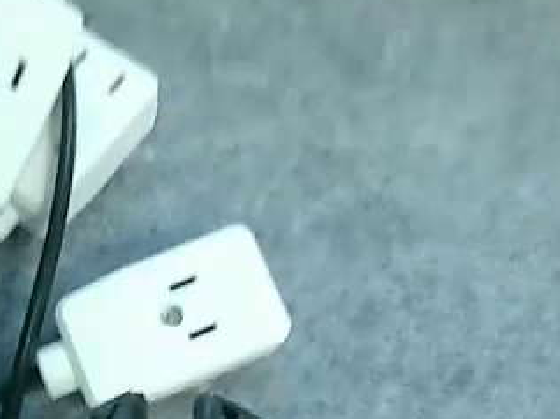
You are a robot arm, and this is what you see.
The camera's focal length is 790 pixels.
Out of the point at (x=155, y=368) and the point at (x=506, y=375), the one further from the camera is the point at (x=506, y=375).
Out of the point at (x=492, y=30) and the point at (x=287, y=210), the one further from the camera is the point at (x=492, y=30).
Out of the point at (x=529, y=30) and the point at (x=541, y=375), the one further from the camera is the point at (x=529, y=30).
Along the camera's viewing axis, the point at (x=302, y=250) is eight inches out.
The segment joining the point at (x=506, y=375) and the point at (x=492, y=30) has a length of five inches.
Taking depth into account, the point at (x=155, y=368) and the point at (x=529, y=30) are seven inches apart.
